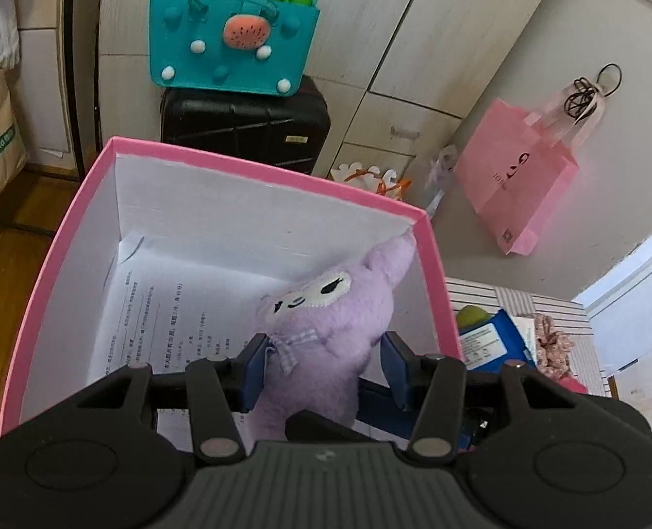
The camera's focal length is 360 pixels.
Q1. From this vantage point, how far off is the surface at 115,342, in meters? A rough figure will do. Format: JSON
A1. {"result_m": 0.22}

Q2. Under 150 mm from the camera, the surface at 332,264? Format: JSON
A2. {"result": false}

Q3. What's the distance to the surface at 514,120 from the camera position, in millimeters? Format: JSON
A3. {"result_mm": 734}

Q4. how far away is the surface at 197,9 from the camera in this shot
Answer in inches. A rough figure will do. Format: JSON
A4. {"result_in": 19}

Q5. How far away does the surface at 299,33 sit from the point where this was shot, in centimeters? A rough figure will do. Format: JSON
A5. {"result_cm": 56}

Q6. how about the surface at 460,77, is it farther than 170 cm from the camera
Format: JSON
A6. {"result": false}

